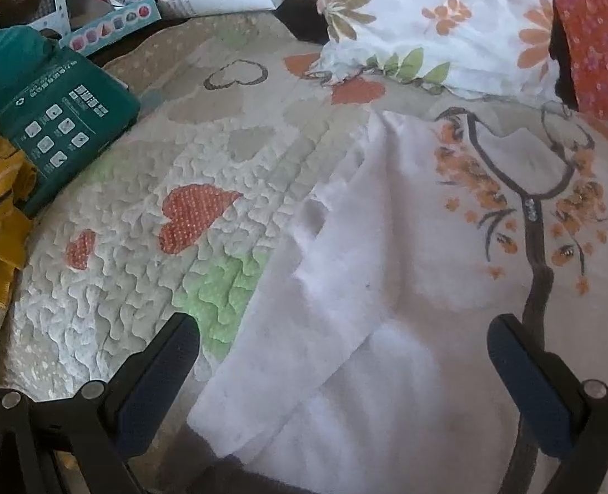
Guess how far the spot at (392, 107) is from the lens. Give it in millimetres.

That's 433 millimetres.

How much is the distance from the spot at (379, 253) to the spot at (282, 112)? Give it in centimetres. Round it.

Around 27 centimetres.

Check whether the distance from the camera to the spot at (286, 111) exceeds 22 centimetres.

yes

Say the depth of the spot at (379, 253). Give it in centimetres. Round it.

Somewhere near 26 centimetres.

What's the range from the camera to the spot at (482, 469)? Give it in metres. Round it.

Depth: 0.16 metres.

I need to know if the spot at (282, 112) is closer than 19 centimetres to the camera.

no

